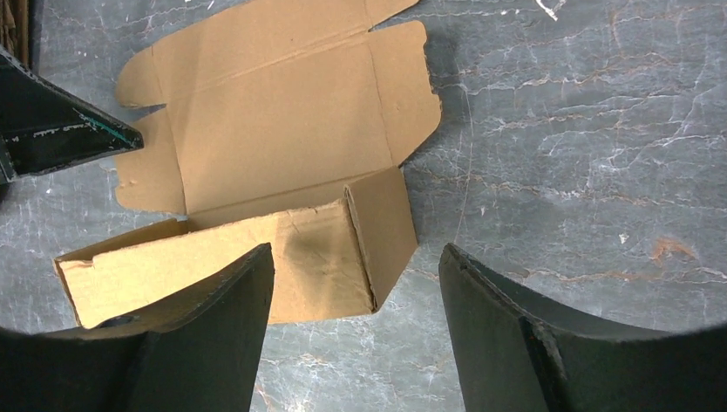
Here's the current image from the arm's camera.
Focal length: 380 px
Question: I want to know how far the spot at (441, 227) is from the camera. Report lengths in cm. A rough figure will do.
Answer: 23 centimeters

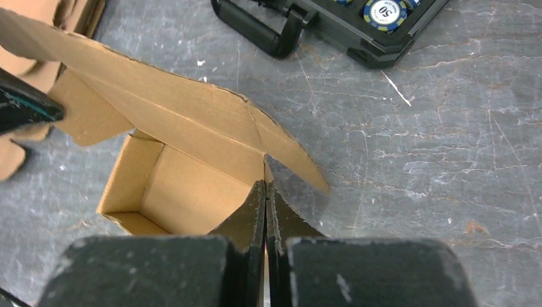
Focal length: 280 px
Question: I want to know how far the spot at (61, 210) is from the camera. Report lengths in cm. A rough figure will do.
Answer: 35 centimeters

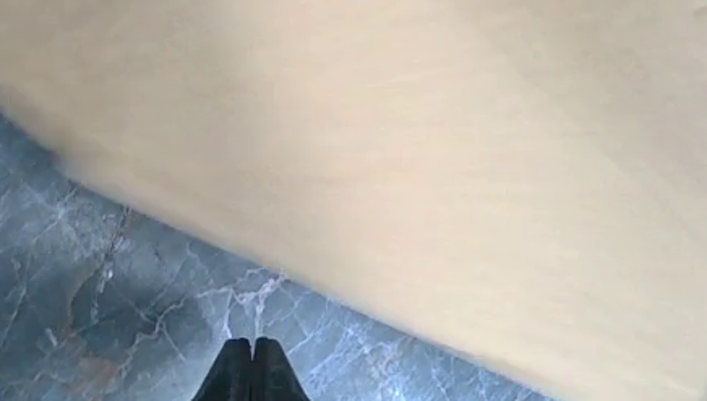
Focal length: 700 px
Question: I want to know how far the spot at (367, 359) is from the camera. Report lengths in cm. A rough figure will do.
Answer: 19 centimeters

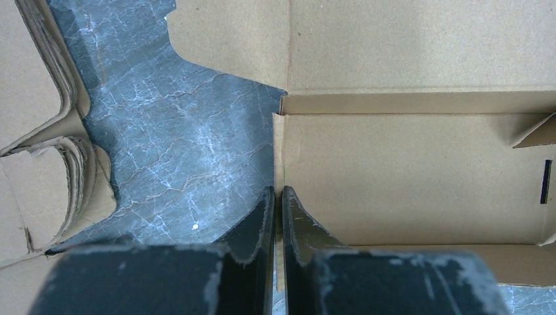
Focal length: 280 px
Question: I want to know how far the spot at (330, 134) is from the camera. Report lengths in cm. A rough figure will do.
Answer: 18 centimeters

